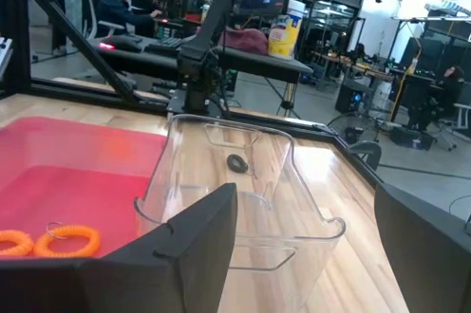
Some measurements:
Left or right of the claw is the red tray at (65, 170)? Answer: Left, that's it.
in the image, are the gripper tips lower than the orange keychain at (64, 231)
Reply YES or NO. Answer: NO.
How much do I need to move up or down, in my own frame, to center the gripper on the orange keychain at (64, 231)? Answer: Target offset 134 millimeters down.
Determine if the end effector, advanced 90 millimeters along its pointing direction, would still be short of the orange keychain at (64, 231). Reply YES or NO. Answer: YES
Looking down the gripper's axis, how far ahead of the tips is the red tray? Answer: The red tray: 280 millimeters.
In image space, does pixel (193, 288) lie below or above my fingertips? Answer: Pixel (193, 288) appears below the fingertips in the image.
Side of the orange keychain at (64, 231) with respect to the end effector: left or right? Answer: Looks like left.
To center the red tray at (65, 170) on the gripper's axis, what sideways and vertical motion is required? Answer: You'd move 302 millimeters left and 124 millimeters down.
